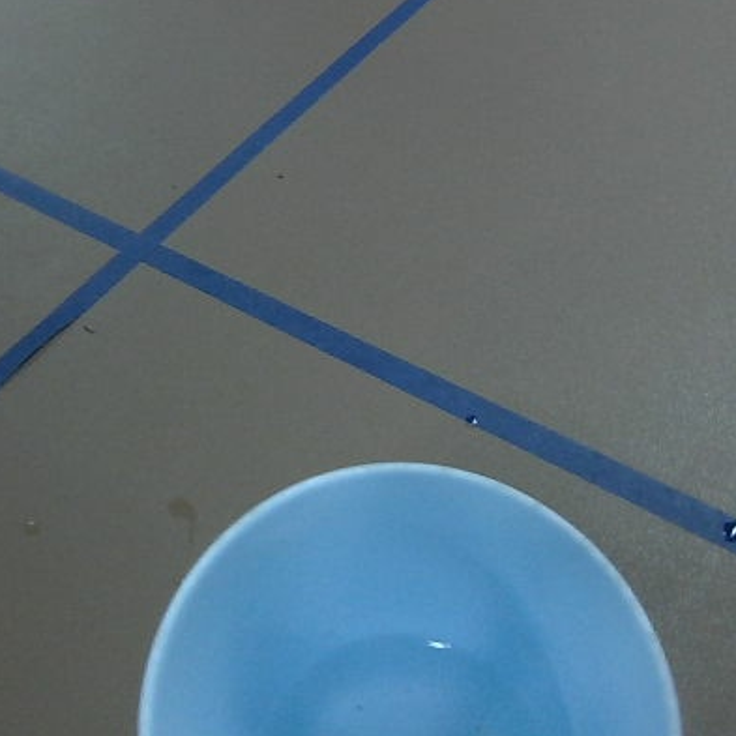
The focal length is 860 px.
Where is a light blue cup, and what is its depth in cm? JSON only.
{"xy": [399, 639], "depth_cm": 18.7}
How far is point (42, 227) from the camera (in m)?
0.319
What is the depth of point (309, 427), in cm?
25.5
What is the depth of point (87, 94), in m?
0.370
